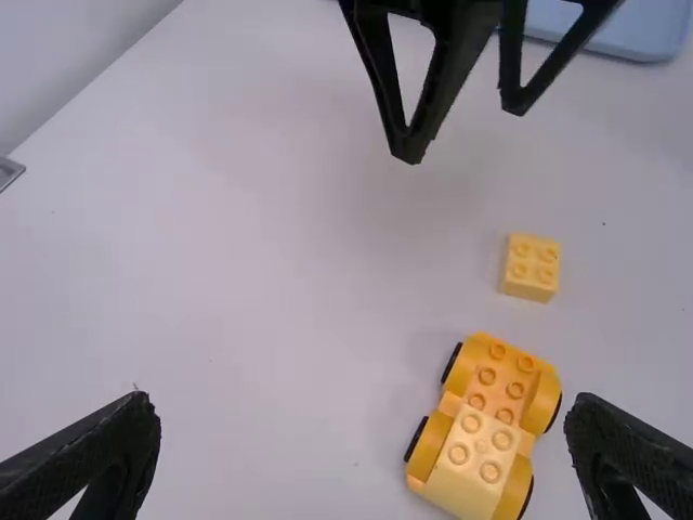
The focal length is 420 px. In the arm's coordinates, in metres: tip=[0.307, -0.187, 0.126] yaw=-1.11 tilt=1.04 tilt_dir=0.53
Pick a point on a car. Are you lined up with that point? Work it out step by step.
Car: at (485, 428)
Spot straight below the gripper: (391, 488)
Offset right in the picture ~ 0.048 m
Offset up in the picture ~ 0.022 m
Picture right, in the arm's axes = (cos(yaw), sin(yaw)) = (cos(-1.11), sin(-1.11)) = (0.445, -0.896)
Picture up, in the arm's axes = (-sin(yaw), cos(yaw)) = (0.896, 0.445)
Move = offset right * picture right + offset up * picture up = 0.048 * (0.445, -0.896) + 0.022 * (0.896, 0.445) = (0.041, -0.033) m
Target = tip + move = (0.307, -0.187) + (0.041, -0.033) = (0.348, -0.220) m
Length of the move = sqrt(0.041**2 + (-0.033)**2) = 0.053 m
Lined up (within 0.02 m)? 0.053 >= 0.02, so no
